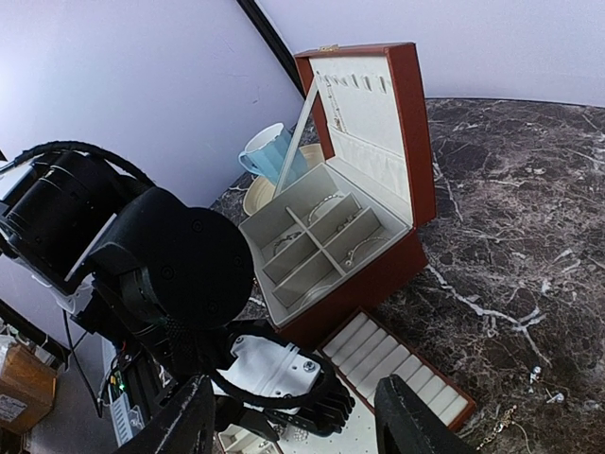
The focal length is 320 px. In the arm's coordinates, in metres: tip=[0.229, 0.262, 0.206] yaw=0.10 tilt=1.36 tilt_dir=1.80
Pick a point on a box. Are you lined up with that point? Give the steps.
Box: at (335, 245)
Going straight down, the gripper lands: below the picture
Error right in the picture: about -0.042 m
Error up in the picture: about 0.250 m
Picture right, in the arm's axes = (cos(yaw), sin(yaw)) = (cos(0.10), sin(0.10)) = (0.995, 0.100)
Picture up, in the arm's axes = (-sin(yaw), cos(yaw)) = (-0.100, 0.995)
Move = error right * picture right + error up * picture up = -0.042 * (0.995, 0.100) + 0.250 * (-0.100, 0.995) = (-0.067, 0.245) m
Target = tip + move = (0.229, 0.262) + (-0.067, 0.245) = (0.162, 0.507) m
Length of the move = sqrt((-0.067)^2 + 0.245^2) = 0.254 m
Lined up (within 0.02 m)? 0.254 >= 0.02, so no
